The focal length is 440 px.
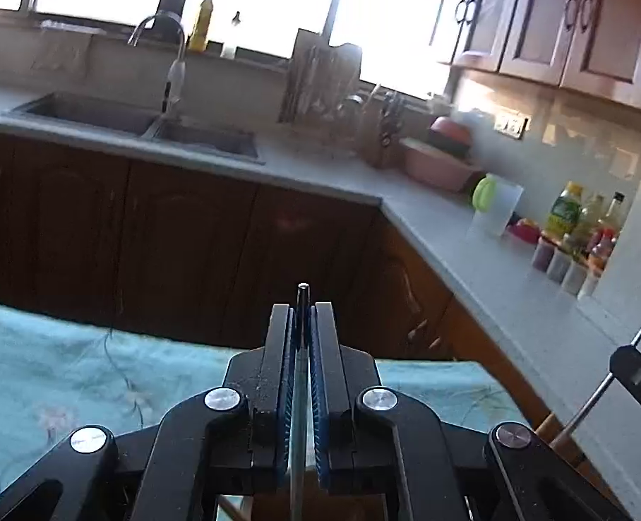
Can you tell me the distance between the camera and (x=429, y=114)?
165.1 centimetres

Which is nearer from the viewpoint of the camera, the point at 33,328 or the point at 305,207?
the point at 33,328

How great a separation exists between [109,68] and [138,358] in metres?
1.323

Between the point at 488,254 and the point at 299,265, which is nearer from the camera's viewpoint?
the point at 488,254

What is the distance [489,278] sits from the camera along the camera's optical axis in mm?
906

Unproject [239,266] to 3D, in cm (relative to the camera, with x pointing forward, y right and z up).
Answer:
(125.3, -23.4, -1.9)

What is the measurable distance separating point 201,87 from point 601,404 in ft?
4.997

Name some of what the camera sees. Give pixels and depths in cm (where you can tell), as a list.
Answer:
- thin metal utensil [297,418]
- cabinets [148,221]: 113.0 cm

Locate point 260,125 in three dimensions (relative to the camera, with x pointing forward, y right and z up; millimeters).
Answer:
(1564, -225, 503)

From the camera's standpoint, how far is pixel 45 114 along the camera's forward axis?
116.0 cm

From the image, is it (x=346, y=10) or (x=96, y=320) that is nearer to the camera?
(x=96, y=320)

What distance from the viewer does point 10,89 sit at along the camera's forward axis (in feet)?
3.944

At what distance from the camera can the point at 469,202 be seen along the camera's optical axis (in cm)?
153.0

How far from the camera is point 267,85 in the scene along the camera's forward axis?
1513 mm

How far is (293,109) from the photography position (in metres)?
1.420

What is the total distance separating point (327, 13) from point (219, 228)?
1080mm

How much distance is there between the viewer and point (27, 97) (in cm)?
116.2

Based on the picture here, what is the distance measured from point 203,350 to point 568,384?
54.5 cm
